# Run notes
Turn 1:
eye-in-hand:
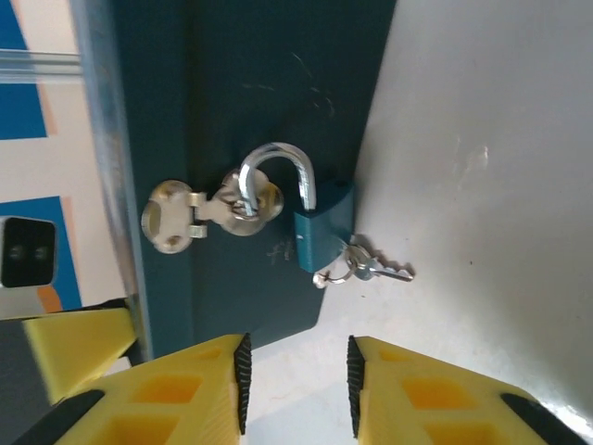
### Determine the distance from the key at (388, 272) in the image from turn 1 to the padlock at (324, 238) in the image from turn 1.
2.4 centimetres

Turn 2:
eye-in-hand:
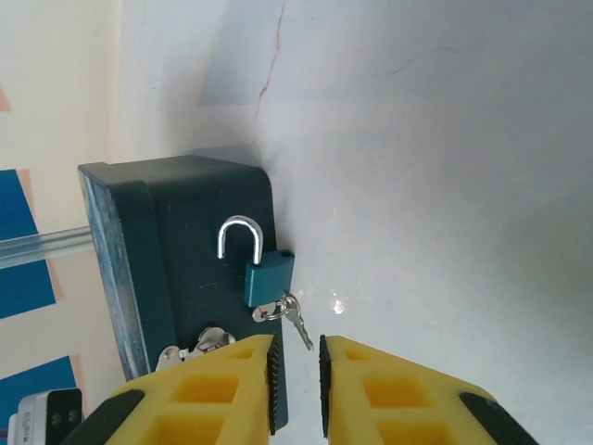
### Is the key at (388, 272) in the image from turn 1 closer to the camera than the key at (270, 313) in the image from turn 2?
yes

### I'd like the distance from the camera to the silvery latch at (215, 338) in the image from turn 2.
17.4 centimetres

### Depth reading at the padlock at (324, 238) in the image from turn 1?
12.2 centimetres

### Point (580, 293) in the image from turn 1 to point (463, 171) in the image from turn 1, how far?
3.6 centimetres

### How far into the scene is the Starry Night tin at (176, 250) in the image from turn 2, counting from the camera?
15.6 centimetres

